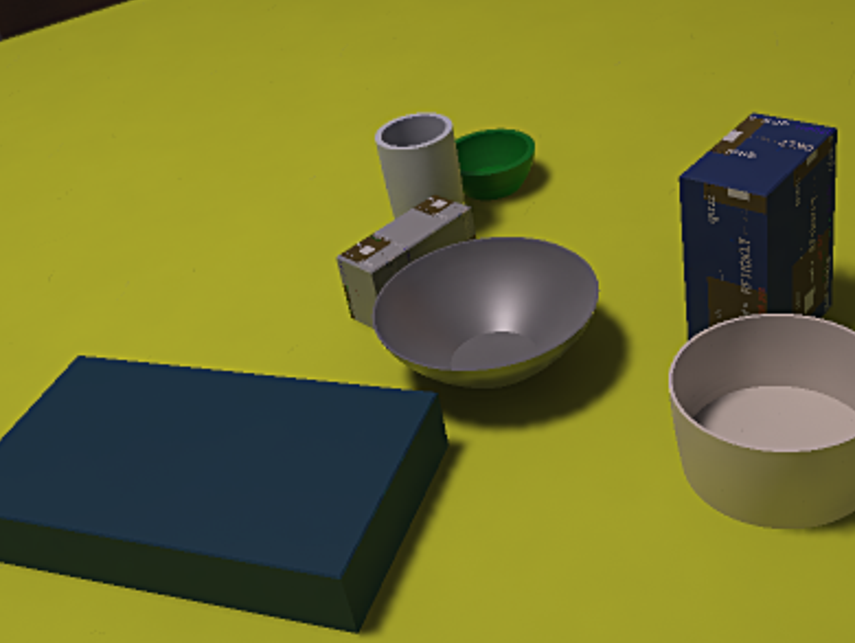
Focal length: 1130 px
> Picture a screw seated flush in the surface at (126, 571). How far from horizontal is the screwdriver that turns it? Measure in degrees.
roughly 0 deg
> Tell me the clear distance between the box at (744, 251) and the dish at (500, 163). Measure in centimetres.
roughly 16 centimetres
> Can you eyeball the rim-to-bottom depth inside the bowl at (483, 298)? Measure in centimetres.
roughly 4 centimetres
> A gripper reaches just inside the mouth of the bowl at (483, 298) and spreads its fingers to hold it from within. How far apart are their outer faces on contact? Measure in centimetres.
roughly 10 centimetres
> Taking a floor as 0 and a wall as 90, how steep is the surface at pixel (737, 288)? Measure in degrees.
roughly 90 deg
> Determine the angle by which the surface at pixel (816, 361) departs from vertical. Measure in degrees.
roughly 4 deg
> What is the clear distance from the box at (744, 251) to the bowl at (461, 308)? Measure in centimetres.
roughly 4 centimetres
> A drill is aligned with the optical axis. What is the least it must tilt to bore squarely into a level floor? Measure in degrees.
roughly 55 deg
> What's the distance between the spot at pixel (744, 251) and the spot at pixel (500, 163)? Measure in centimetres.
roughly 25 centimetres
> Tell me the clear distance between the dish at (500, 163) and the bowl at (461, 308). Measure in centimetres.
roughly 9 centimetres
